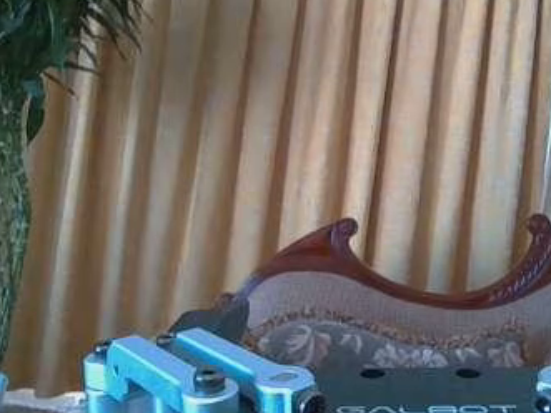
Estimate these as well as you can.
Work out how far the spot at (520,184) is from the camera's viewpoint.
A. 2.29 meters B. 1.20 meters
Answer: A
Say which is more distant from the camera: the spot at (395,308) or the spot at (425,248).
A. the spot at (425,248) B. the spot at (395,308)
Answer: A
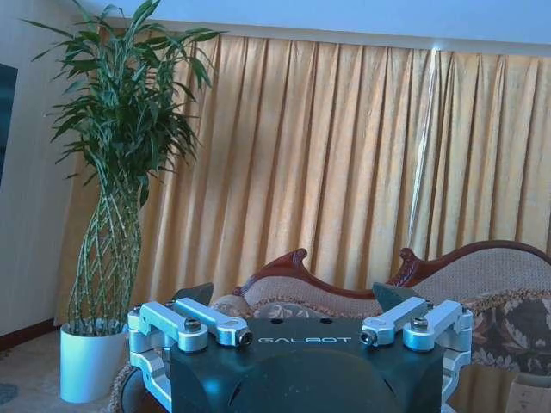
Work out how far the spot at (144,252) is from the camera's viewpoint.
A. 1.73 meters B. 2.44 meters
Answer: B
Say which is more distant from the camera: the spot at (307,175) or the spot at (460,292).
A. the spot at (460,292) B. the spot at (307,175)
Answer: B
